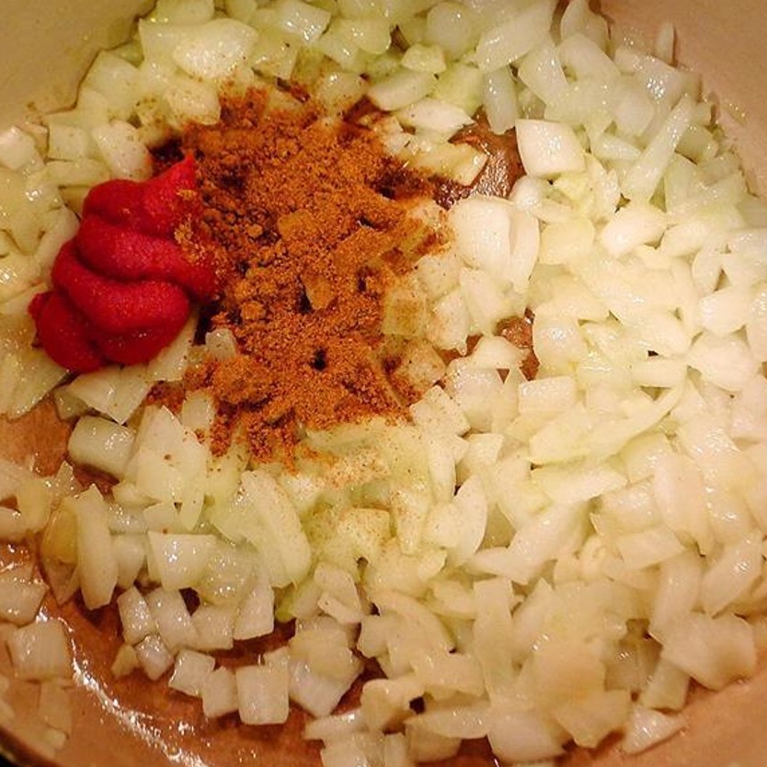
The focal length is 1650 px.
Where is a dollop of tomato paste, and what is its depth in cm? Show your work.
Pixel: (127, 274)
Endpoints: (65, 367), (195, 170)
Size in pixels = √((195 - 65)² + (367 - 170)²) = 236 px
Physical size ≈ 5.0 cm
Distance = focal length · physical size / size in pixels = 1650 · 5.0 / 236 = 35.0 cm
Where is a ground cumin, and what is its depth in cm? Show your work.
Pixel: (301, 268)
Endpoints: (291, 456), (295, 104)
Size in pixels = √((295 - 291)² + (456 - 104)²) = 352 px
Physical size ≈ 7.6 cm
Distance = focal length · physical size / size in pixels = 1650 · 7.6 / 352 = 35.6 cm
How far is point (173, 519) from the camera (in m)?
0.344
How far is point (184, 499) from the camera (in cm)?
34.4
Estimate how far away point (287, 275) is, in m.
0.352
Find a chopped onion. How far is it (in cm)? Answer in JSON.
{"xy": [501, 445], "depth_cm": 35.0}
